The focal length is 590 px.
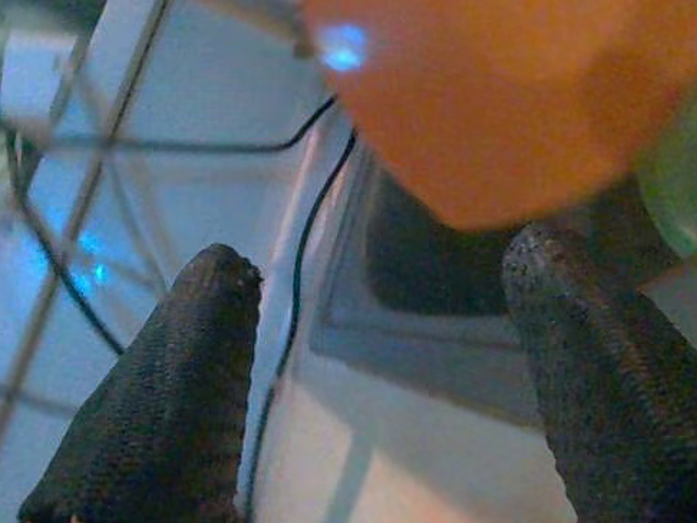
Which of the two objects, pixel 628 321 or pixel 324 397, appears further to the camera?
pixel 324 397

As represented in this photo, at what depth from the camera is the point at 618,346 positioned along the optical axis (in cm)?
7.0

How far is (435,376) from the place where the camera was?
24.7cm

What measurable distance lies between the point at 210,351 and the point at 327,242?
41.8cm

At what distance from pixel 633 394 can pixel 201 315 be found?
2.11 inches

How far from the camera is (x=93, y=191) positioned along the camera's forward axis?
455mm

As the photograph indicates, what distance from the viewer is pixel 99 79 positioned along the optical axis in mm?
446

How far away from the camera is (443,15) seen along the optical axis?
24.6 cm

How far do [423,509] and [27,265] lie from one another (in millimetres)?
343

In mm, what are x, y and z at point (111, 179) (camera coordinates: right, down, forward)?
(-192, -65, 461)

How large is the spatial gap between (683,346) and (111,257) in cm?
45.0

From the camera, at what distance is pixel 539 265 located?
90 millimetres

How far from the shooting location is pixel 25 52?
42.1cm

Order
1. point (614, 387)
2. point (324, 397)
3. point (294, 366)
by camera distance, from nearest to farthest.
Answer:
1. point (614, 387)
2. point (324, 397)
3. point (294, 366)

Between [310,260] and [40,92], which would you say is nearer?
[40,92]

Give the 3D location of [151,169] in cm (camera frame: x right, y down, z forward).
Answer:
(-16.4, -7.5, 47.3)

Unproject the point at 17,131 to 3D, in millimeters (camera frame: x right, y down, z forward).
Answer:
(-257, -101, 437)

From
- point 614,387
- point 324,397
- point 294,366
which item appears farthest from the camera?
point 294,366

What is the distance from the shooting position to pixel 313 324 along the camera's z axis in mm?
449

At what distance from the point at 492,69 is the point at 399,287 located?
18.2 cm

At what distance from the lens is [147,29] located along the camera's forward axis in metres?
0.47

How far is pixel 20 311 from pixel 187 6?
0.29m
